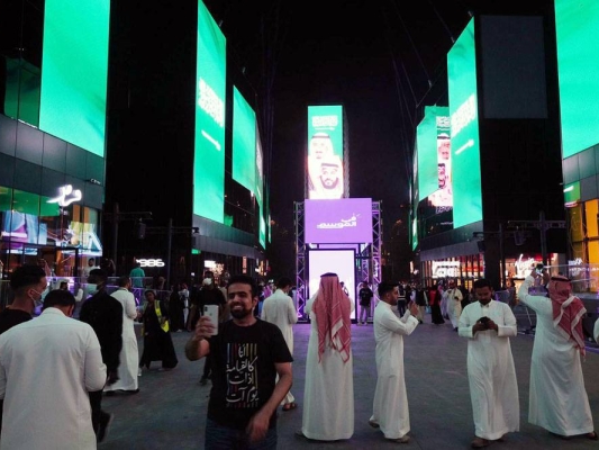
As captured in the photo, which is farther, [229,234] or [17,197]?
[229,234]

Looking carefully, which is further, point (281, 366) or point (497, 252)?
point (497, 252)

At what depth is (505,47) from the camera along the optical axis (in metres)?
37.8

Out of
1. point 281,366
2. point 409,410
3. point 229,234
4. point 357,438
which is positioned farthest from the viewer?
point 229,234

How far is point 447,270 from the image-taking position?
47936 millimetres

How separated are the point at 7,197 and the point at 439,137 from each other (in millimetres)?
38337

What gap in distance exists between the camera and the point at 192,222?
34.6 metres

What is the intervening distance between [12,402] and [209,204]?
35.6 m

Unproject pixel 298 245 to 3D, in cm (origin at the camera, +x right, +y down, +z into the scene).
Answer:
(-5, 91, 2308)

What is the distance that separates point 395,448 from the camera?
5668 millimetres

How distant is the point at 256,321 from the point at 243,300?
0.19 m

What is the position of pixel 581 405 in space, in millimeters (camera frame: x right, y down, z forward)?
(3245, 2075, 6005)

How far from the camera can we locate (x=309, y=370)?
6390 millimetres

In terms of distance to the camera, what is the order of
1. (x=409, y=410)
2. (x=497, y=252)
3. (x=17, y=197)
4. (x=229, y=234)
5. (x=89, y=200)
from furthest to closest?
(x=229, y=234)
(x=497, y=252)
(x=89, y=200)
(x=17, y=197)
(x=409, y=410)

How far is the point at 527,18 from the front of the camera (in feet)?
126

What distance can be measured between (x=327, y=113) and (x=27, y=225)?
38003 mm

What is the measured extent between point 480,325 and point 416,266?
6488 cm

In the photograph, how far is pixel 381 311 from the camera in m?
6.43

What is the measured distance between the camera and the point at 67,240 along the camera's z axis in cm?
2289

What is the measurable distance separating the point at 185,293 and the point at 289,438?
1561cm

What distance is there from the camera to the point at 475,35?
1506 inches

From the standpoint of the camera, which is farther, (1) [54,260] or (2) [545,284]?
(1) [54,260]

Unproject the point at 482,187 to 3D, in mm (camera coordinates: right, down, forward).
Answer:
(13189, -2709, 37659)
